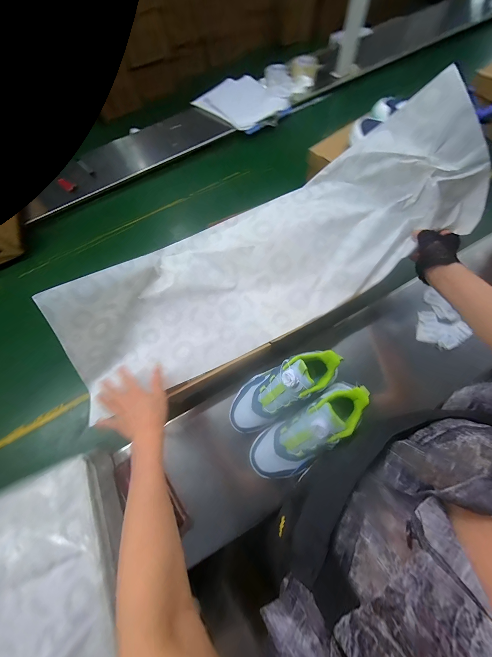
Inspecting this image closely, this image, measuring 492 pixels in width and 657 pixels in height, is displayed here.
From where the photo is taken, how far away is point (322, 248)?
1.643ft

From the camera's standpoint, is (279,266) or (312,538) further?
(279,266)

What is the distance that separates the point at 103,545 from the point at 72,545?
0.159 feet

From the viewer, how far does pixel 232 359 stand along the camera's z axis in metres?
0.468

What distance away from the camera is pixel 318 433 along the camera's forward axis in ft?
1.264

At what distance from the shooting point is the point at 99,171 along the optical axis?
2.706ft

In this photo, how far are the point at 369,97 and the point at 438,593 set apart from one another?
1471mm

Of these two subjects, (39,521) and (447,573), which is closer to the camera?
(447,573)

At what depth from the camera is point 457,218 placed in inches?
17.75

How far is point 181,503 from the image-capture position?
0.468 m

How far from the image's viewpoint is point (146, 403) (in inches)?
15.25

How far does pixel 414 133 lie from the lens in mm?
413

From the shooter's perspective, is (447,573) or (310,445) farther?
(310,445)

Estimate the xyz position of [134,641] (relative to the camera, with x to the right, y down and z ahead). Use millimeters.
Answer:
(-86, 239, 197)

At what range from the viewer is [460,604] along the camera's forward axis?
0.106m

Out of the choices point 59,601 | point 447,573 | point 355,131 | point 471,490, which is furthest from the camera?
point 355,131

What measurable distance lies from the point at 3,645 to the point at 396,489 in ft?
1.940

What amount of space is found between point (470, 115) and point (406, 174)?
106mm

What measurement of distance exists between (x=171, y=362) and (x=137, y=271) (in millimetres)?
199

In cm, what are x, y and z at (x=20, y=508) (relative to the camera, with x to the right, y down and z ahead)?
(-38.5, 30.2, 41.2)

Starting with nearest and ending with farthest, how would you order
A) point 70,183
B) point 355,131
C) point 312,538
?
point 312,538 < point 355,131 < point 70,183

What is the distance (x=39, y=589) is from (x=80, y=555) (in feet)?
0.219

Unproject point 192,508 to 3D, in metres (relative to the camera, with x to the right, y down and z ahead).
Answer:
(-0.103, 0.334, 0.465)
